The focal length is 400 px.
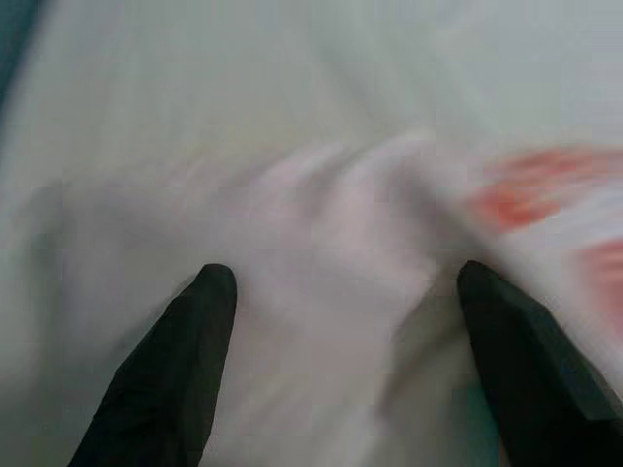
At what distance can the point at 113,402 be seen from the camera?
0.06m

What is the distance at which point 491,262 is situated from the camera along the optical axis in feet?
0.36

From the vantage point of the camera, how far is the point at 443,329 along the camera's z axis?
0.10 metres

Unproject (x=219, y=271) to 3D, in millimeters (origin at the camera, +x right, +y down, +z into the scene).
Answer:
(-23, 10, 98)

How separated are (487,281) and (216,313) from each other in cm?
6.2

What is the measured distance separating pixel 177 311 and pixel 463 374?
67 millimetres

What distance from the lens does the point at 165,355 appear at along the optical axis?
6.9cm

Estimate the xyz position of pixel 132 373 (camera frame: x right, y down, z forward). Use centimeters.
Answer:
(-3.1, 2.4, 6.7)

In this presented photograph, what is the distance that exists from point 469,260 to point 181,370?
76mm

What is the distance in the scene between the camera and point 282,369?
0.10 meters

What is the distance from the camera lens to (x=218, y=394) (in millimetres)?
91

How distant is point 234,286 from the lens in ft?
0.31

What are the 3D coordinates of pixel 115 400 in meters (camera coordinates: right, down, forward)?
(-0.032, 0.027, 0.064)

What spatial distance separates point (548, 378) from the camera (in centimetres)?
6.5

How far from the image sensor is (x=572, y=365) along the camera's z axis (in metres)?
0.07
